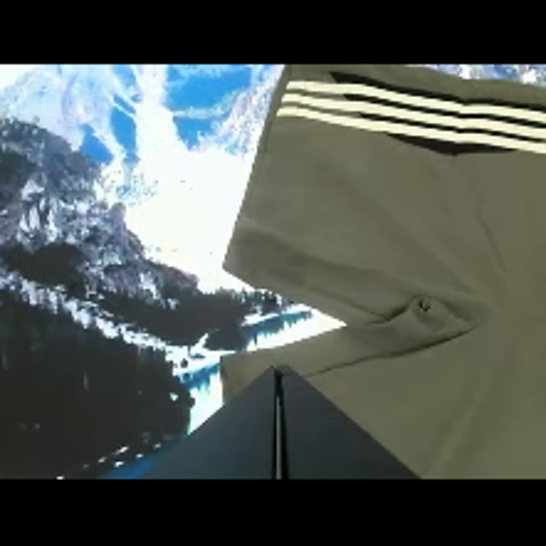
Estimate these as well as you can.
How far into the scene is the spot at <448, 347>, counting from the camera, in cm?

49.4

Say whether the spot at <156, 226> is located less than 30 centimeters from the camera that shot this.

No

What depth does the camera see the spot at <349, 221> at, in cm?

54.5

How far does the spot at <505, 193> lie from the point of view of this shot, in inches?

21.2

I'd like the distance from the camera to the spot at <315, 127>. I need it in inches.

23.3

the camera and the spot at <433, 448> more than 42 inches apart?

No

